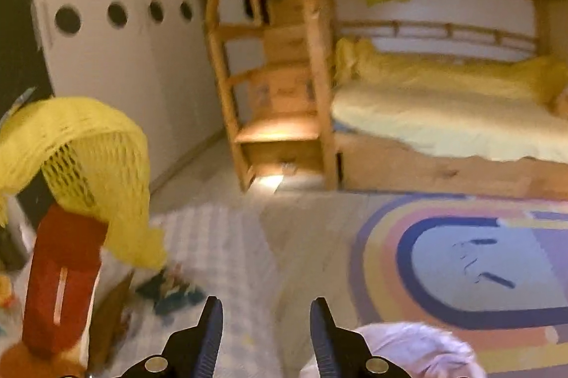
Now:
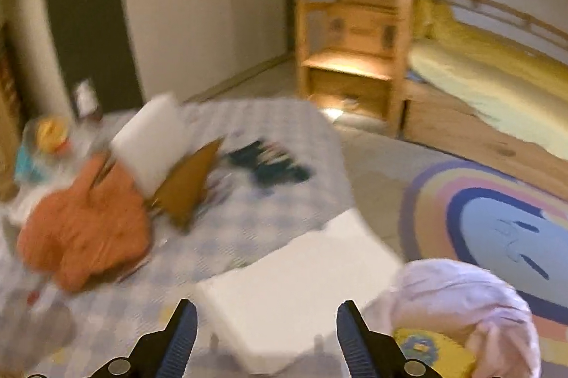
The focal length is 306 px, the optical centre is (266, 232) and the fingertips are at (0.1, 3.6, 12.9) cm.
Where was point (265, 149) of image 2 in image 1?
[166, 278]
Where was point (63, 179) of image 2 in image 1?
[15, 331]
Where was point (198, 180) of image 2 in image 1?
[115, 318]
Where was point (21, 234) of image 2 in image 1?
out of view
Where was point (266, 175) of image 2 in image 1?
[166, 305]
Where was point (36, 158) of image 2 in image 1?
out of view
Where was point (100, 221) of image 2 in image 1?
[45, 368]
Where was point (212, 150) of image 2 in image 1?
[124, 287]
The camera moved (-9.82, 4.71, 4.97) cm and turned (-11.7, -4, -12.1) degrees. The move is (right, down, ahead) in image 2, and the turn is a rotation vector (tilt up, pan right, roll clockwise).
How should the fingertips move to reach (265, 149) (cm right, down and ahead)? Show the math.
Match in image 1: (166, 278)
Lens distortion: too large to triangulate
Estimated depth ≈ 31.7 cm
Right of the camera ≈ -0.1 cm
Down from the camera ≈ -8.8 cm
From the fingertips = (right, down, depth) - fingertips = (-0.1, -8.8, 31.7) - (0.1, 3.6, 12.9) = (-0.2, -12.4, 18.8) cm
Between the fingers? no
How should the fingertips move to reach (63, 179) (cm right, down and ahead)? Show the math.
Match in image 1: (15, 331)
Lens distortion: too large to triangulate
Estimated depth ≈ 24.2 cm
Right of the camera ≈ -19.4 cm
Down from the camera ≈ -5.0 cm
From the fingertips = (right, down, depth) - fingertips = (-19.4, -5.0, 24.2) - (0.1, 3.6, 12.9) = (-19.5, -8.6, 11.3) cm
Between the fingers? no
